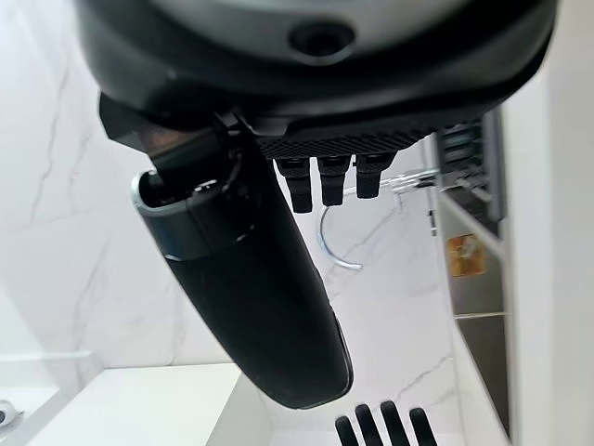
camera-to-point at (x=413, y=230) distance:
0.785 meters
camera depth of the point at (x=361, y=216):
0.803 meters
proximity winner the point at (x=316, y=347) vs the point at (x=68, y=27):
the point at (x=316, y=347)
